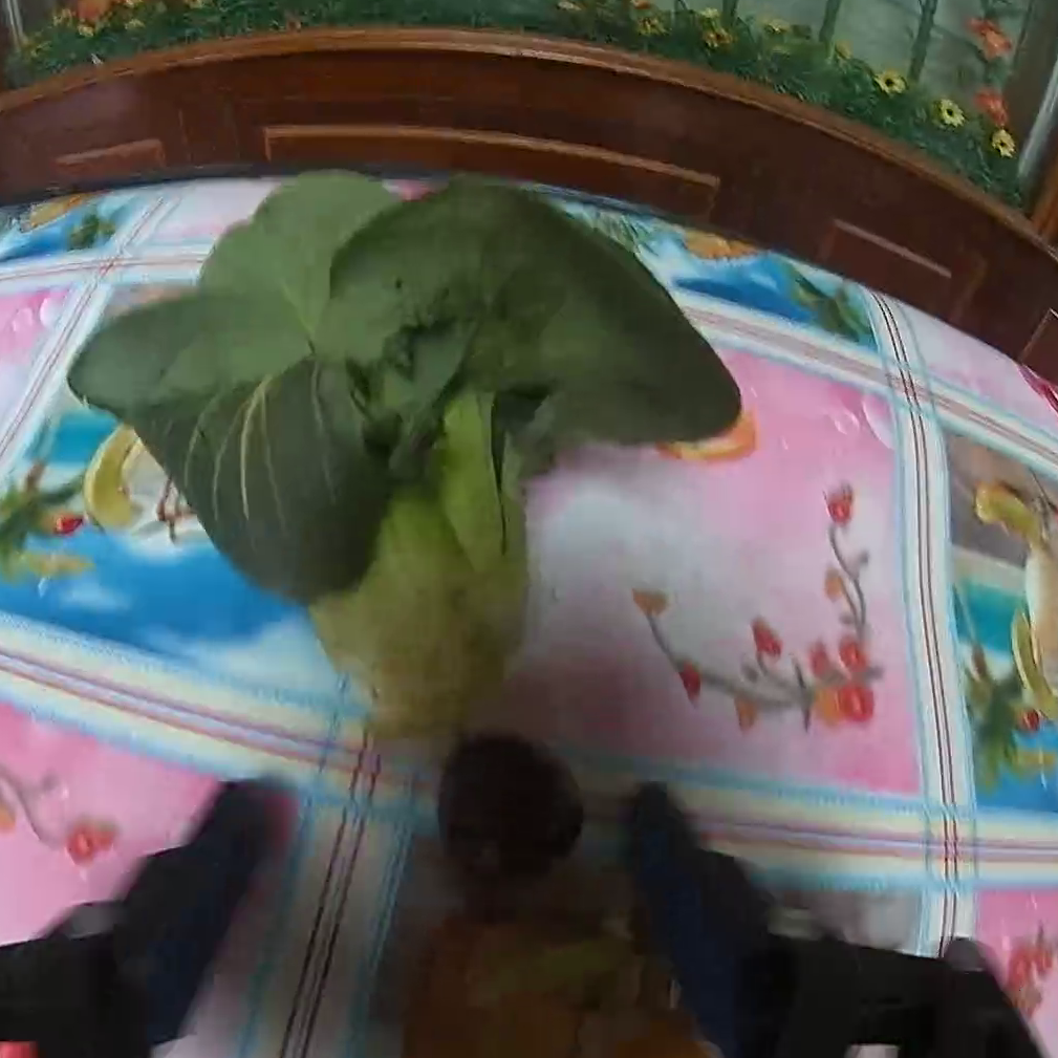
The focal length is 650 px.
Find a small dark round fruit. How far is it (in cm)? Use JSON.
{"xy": [510, 811], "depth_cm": 9.7}
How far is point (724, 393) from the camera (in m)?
0.099
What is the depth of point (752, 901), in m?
0.076
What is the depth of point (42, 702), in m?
0.128
